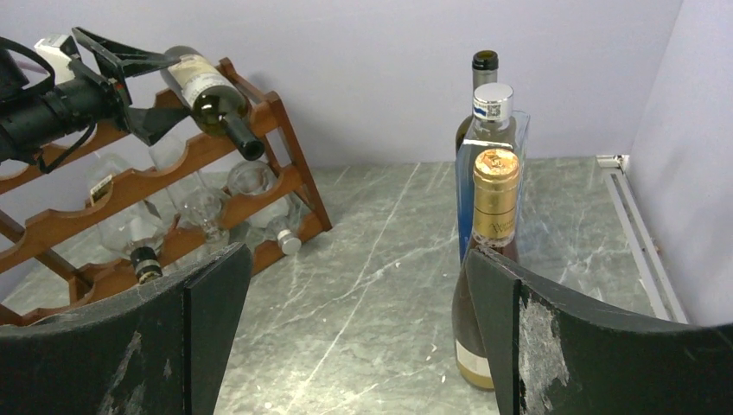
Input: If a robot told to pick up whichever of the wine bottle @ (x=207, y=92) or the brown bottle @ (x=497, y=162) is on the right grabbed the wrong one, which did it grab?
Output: the wine bottle
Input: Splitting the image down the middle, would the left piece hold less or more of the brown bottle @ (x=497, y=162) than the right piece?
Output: less
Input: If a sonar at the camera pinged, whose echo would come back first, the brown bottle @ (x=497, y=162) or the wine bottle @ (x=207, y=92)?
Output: the brown bottle
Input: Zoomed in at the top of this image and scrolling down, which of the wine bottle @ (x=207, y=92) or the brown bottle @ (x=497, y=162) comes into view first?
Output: the wine bottle
